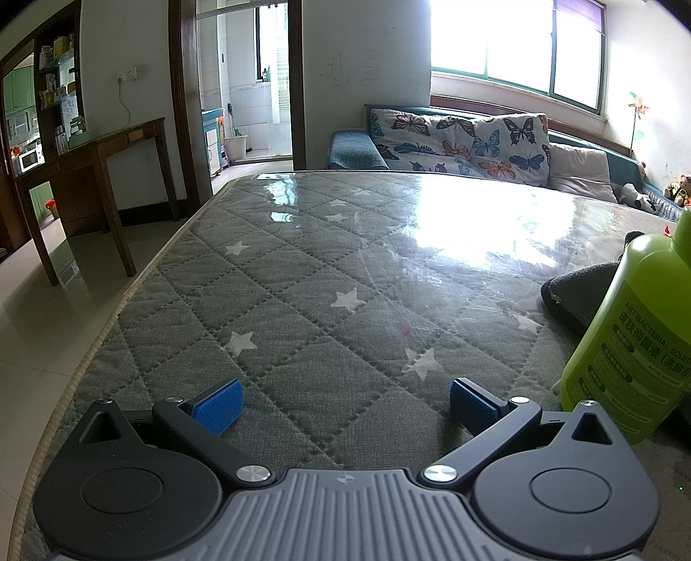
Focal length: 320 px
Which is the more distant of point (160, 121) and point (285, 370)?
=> Point (160, 121)
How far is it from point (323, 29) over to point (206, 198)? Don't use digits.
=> One thousand four hundred twenty-seven millimetres
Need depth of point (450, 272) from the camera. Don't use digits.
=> Two hundred forty-nine millimetres
